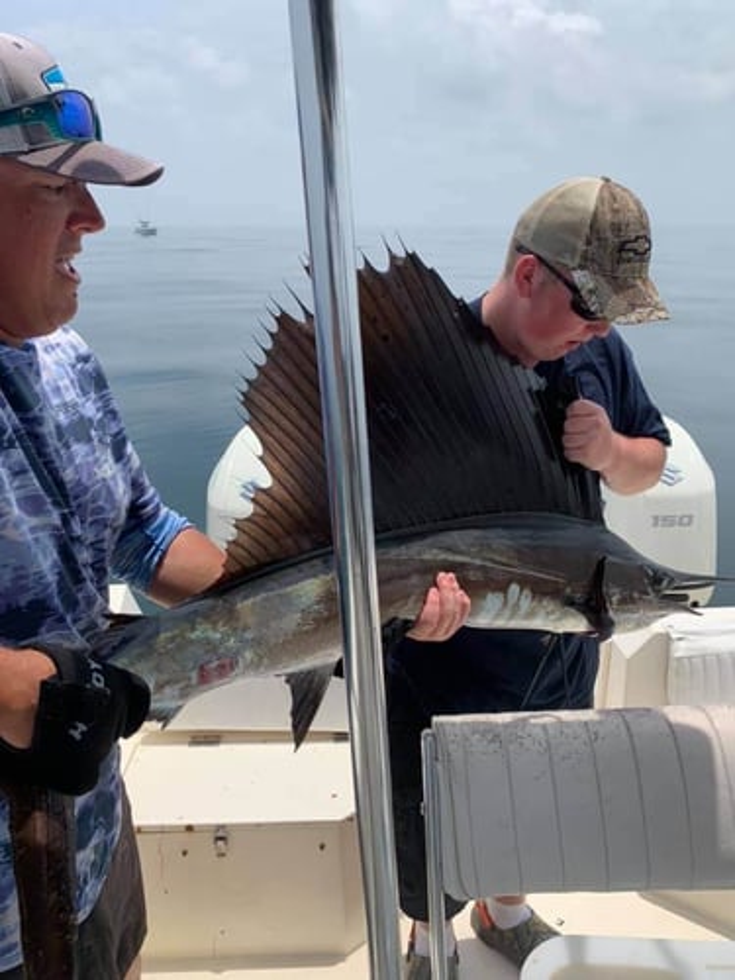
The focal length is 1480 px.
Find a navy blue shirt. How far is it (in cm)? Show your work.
Pixel: (524, 651)
Endpoints: (469, 710), (630, 353)
Size in the image = √((630 - 469)² + (710 - 353)²) = 392 px
Physical size ≈ 61.5 cm
Distance = focal length × physical size / size in the image = 1480 × 61.5 / 392 = 232.2 cm
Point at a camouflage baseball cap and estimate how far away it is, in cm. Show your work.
Pixel: (596, 245)
Endpoints: (549, 191), (657, 318)
Size in the image = √((657 - 549)² + (318 - 191)²) = 167 px
Physical size ≈ 24.5 cm
Distance = focal length × physical size / size in the image = 1480 × 24.5 / 167 = 217.1 cm
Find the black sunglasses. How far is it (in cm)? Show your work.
Pixel: (569, 285)
Endpoints: (524, 245), (594, 320)
Size in the image = √((594 - 524)² + (320 - 245)²) = 103 px
Physical size ≈ 14.9 cm
Distance = focal length × physical size / size in the image = 1480 × 14.9 / 103 = 214.1 cm
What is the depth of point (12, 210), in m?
1.75
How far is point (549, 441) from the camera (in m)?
2.26
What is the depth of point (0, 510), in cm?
177.0
